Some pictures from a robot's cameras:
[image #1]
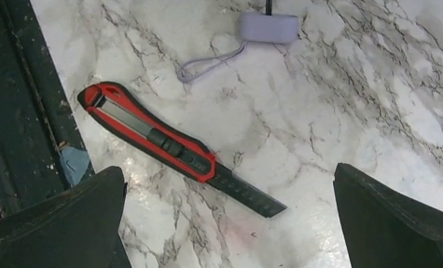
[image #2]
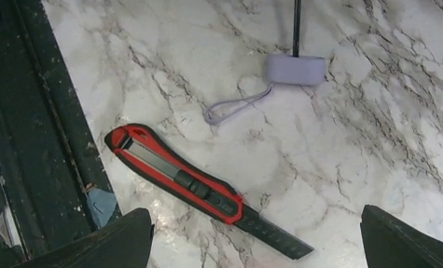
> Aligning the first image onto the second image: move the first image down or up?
Down.
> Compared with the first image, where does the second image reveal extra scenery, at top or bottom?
Top.
